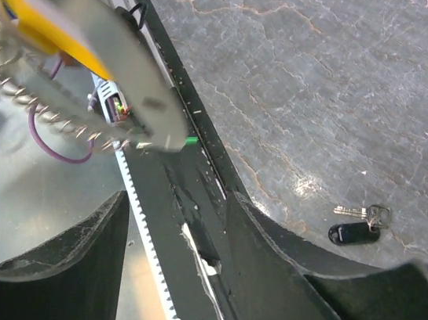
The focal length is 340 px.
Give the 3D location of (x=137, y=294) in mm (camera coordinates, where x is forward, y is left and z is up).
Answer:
(425, 99, -173)

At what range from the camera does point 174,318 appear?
1.306 ft

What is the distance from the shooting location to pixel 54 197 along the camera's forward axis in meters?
0.529

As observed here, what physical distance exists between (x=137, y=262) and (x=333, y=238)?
0.244 metres

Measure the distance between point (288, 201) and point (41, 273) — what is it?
1.179ft

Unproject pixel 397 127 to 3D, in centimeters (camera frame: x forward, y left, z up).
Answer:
(38.9, -19.9, 3.5)

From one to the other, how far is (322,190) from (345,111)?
0.100 m

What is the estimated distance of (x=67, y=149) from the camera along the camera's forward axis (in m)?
0.555

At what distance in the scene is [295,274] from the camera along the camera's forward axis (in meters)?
0.066

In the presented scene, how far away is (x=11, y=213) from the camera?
0.552 m

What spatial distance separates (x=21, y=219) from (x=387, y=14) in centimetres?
61.4

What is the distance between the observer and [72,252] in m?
0.080

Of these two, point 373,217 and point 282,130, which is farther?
point 282,130

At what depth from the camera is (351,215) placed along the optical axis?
375 millimetres

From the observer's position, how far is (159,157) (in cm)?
48.1

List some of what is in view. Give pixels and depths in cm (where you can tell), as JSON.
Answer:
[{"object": "chain", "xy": [50, 115]}, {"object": "yellow-capped key", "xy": [34, 18]}, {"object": "green tag", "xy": [191, 138]}, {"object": "black-capped key", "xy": [352, 233], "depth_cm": 36.4}]

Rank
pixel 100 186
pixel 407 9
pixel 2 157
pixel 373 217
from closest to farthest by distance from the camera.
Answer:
1. pixel 373 217
2. pixel 407 9
3. pixel 100 186
4. pixel 2 157

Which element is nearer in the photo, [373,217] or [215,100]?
[373,217]
